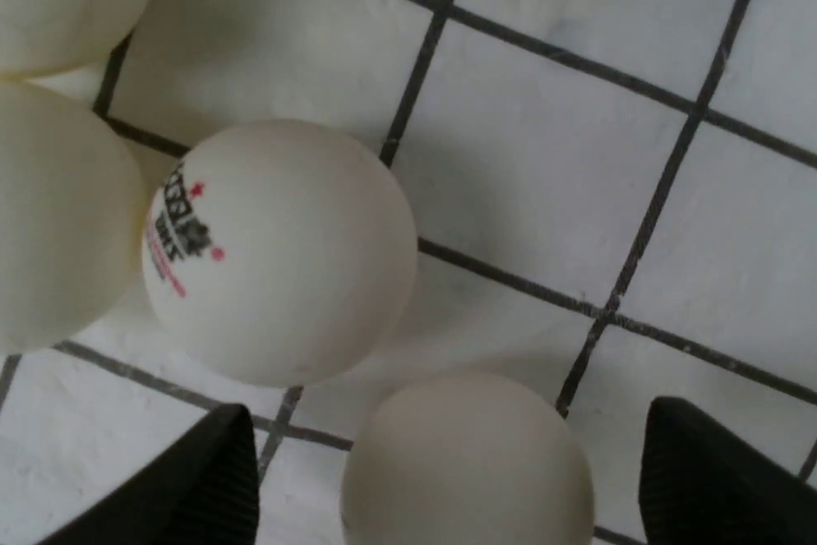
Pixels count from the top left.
The breadth of the ball at pixel [279, 243] is about four centimetres.
From where the picture was taken, the ball at pixel [279, 243] is about nine centimetres away.
